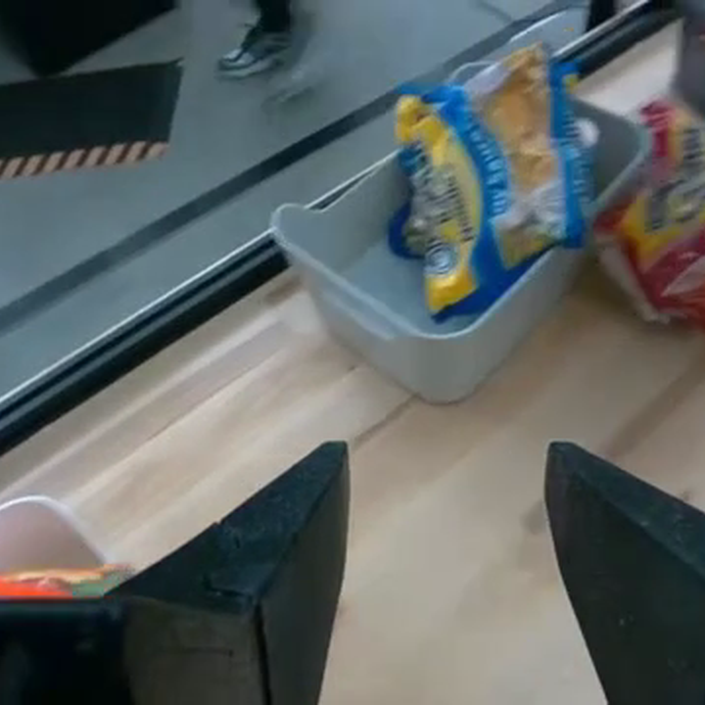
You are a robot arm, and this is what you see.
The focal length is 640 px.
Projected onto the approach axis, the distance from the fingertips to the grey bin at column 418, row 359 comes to 0.22m.
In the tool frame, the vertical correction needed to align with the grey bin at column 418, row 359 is 0.06m down.
